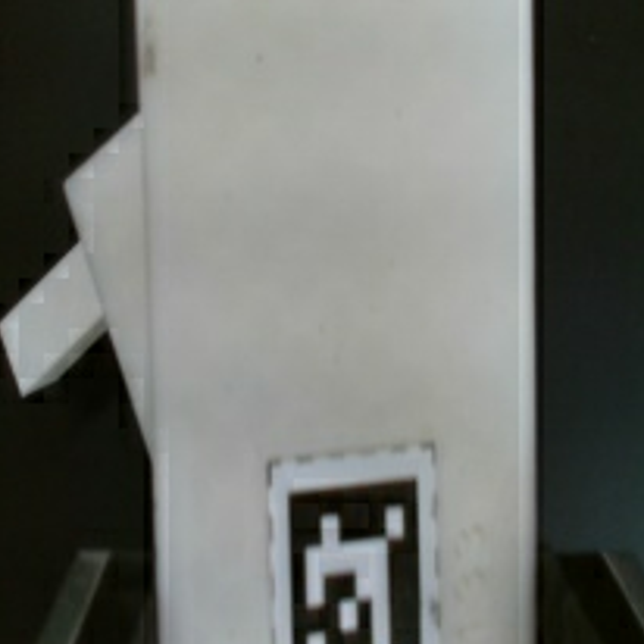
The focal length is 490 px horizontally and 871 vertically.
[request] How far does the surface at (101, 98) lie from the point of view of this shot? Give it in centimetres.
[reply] 23.3
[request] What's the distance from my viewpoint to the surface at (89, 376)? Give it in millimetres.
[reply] 240
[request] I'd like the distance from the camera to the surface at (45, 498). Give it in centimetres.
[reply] 24.3
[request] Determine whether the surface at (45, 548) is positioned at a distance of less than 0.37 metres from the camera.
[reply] yes
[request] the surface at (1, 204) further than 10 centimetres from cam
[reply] yes
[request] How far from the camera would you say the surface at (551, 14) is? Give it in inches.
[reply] 9.1
